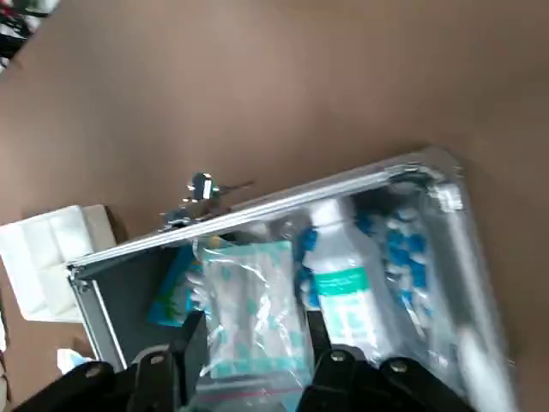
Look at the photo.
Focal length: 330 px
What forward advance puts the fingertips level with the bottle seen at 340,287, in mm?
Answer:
42mm
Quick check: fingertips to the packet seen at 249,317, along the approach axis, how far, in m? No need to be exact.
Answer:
0.07m
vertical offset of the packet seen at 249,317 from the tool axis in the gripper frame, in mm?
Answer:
Down 29mm
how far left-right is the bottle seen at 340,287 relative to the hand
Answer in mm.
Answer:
Right 47mm
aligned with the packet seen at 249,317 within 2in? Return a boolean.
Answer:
True
